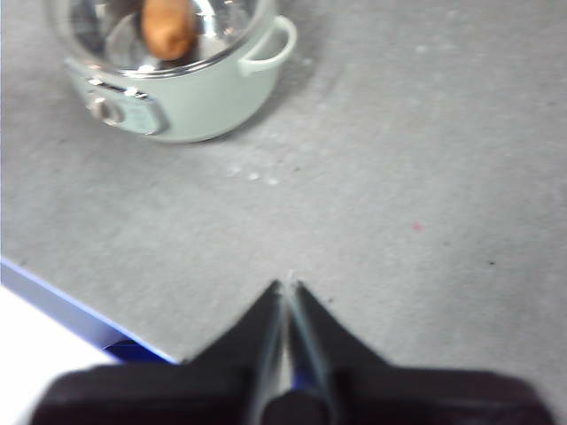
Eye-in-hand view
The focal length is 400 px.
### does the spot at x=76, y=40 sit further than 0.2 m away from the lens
yes

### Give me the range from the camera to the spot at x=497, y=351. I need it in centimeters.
roughly 41.5 cm

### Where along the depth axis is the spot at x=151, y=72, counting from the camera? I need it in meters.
roughly 0.386 m

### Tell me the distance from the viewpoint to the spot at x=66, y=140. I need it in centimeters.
roughly 51.3 cm

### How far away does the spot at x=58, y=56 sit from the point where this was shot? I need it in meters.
roughly 0.562 m

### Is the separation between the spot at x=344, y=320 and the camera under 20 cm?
no

